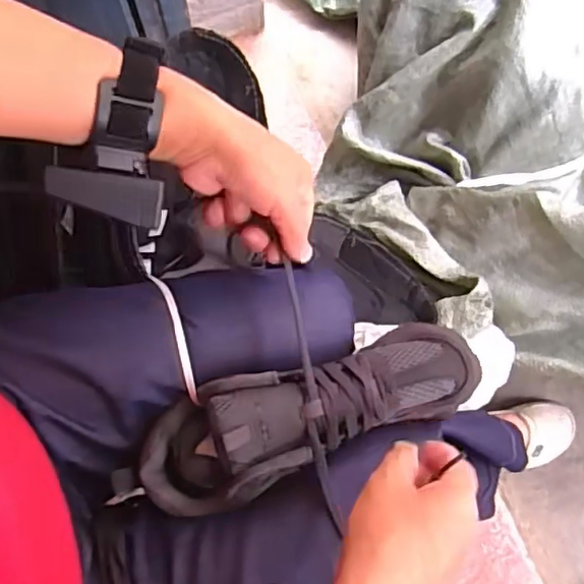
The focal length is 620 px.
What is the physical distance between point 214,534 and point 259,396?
4.15 inches

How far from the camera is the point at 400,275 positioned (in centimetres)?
78.0

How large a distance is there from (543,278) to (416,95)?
320 millimetres

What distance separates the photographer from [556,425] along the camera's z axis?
828 millimetres

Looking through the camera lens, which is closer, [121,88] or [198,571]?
[121,88]

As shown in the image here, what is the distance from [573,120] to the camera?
0.803 m

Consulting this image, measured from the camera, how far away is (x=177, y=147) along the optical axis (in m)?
0.363

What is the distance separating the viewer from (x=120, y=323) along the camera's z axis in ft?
1.462

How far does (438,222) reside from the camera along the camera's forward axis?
85.8 centimetres

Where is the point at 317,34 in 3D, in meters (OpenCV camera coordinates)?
(0.048, -0.474, 1.133)

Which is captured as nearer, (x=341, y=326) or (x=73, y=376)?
(x=73, y=376)

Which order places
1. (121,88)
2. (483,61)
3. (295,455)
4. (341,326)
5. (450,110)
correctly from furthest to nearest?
(450,110) > (483,61) > (341,326) > (295,455) > (121,88)

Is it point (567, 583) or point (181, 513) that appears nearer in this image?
point (181, 513)

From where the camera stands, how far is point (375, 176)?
0.940 metres

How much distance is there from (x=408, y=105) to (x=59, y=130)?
0.660 m

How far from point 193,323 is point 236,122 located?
15.7cm

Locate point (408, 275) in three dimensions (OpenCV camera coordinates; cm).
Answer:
(14.8, -2.1, 78.2)

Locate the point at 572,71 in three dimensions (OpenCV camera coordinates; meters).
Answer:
(0.356, -0.279, 0.783)

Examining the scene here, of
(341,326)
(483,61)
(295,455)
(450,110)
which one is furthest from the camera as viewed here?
(450,110)

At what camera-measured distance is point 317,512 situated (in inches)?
16.67

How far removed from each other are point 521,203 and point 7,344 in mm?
590

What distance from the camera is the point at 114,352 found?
441 millimetres

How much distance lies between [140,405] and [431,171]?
1.934 feet
